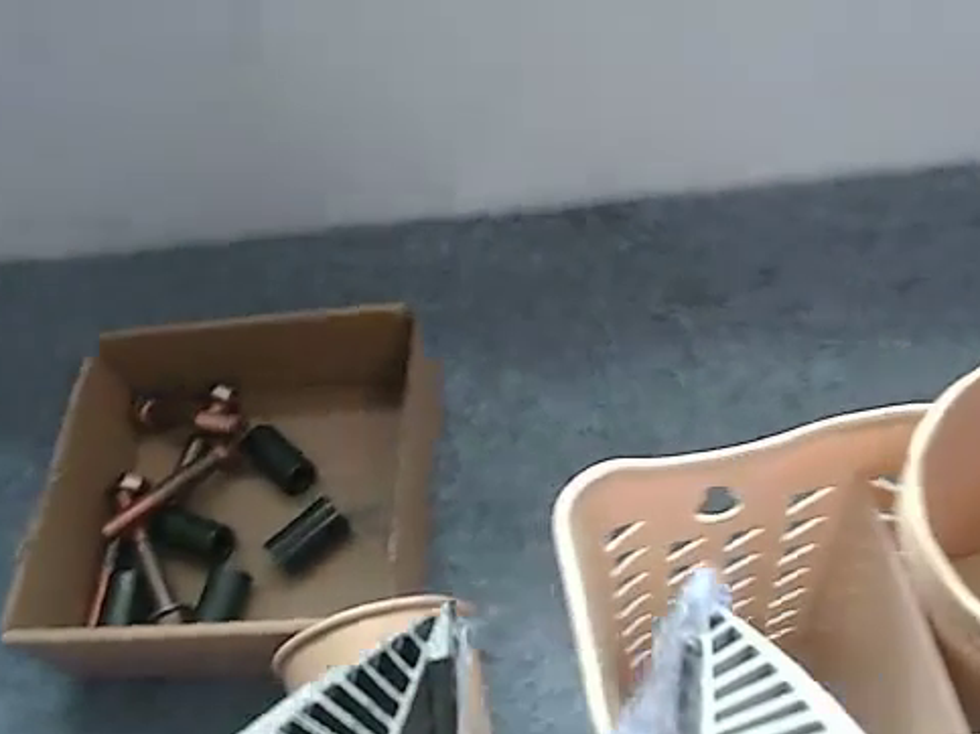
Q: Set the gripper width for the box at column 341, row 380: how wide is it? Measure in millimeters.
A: Roughly 159 mm
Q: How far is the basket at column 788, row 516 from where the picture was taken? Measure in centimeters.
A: Roughly 23.7 cm
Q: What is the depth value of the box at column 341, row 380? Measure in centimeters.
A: Roughly 43.9 cm
